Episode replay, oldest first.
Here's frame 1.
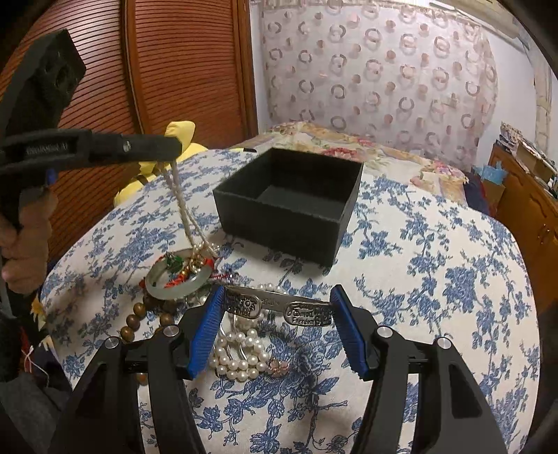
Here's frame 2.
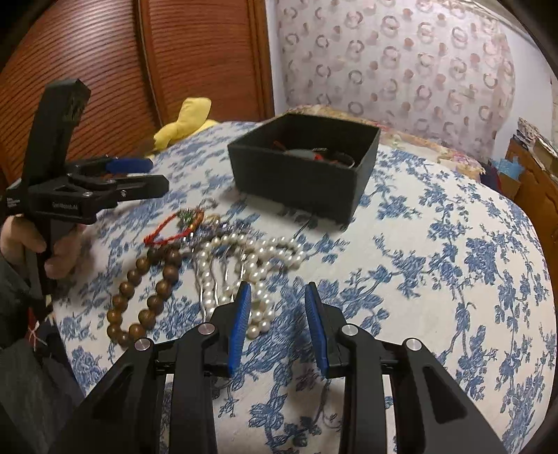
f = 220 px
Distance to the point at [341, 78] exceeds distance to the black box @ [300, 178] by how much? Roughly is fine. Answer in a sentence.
The distance from the camera to the point at [341, 78] exceeds that to the black box @ [300, 178] by 1.38 metres.
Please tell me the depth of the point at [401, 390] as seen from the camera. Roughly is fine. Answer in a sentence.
The point at [401, 390] has a depth from the camera of 0.05 metres.
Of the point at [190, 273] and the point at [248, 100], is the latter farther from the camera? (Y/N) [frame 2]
Y
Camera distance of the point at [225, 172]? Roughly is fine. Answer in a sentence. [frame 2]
The camera is separated from the point at [225, 172] by 0.27 metres.
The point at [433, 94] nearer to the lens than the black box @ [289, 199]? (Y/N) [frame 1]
N
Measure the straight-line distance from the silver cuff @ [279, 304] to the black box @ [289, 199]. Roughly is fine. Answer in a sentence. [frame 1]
The distance from the silver cuff @ [279, 304] to the black box @ [289, 199] is 0.18 metres.
